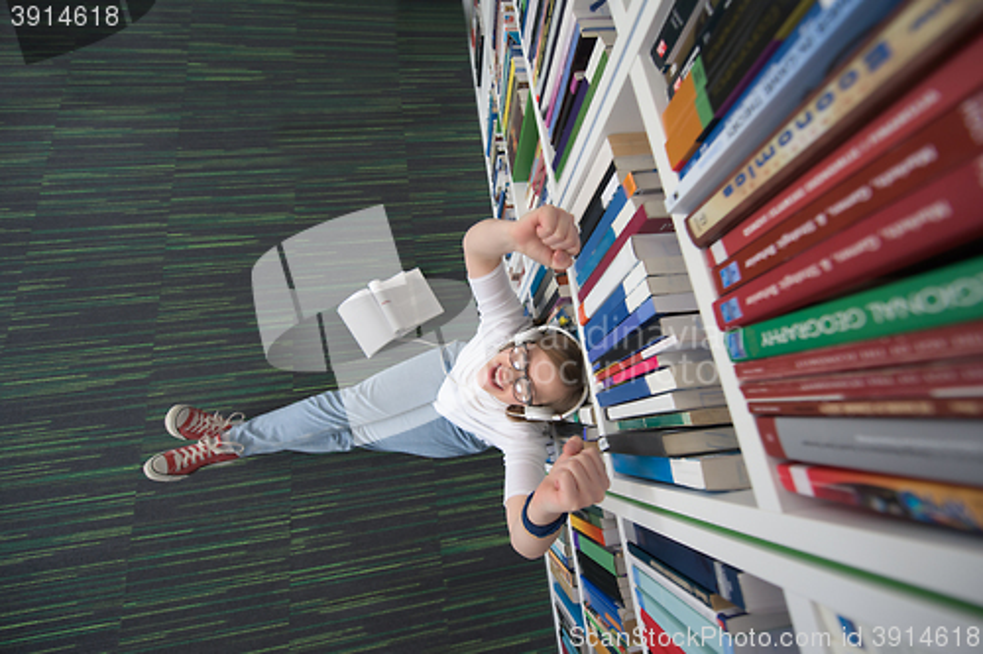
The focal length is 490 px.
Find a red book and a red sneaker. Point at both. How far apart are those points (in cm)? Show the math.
Red book: at (632, 228), depth ≈ 68.0 cm
Red sneaker: at (191, 458), depth ≈ 138.1 cm
Gap in the image plane ≈ 115.4 cm
Depth gap = 138.1 − 68.0 = 70.1 cm
Total distance = √(gap in the image plane² + depth gap²) = √(115.4² + 70.1²) = 135.0 cm
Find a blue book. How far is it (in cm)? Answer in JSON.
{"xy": [689, 470], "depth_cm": 59.6}
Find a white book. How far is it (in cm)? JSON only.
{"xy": [669, 403], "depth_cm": 62.6}
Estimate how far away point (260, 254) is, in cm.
167.8
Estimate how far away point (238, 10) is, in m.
1.93
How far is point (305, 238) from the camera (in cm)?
172.2
